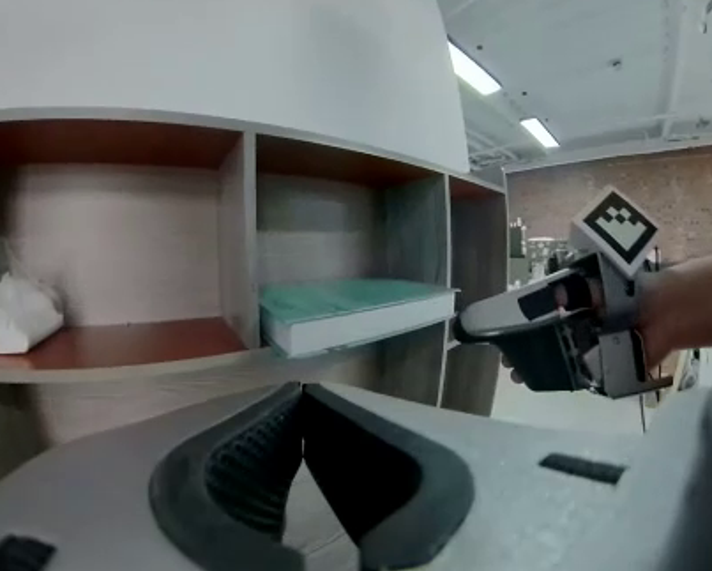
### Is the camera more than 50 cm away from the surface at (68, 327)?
no

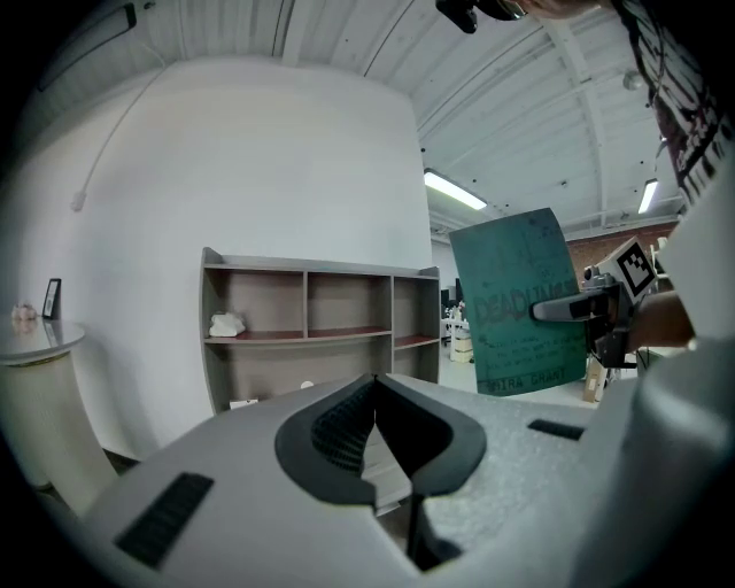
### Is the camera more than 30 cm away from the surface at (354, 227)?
yes

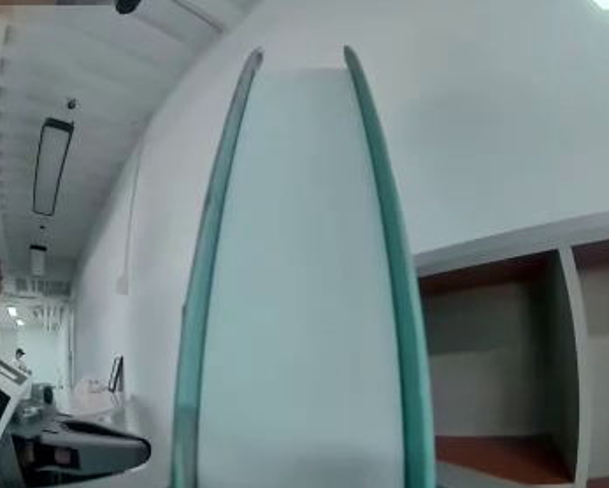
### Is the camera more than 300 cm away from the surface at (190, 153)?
no

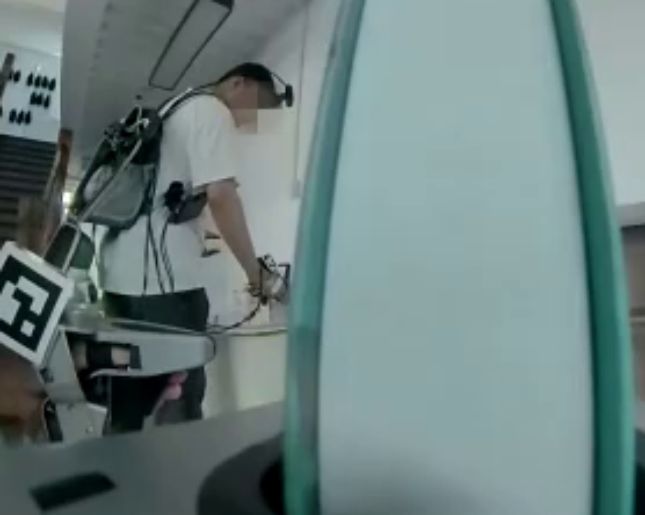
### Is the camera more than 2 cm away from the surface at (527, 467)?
yes

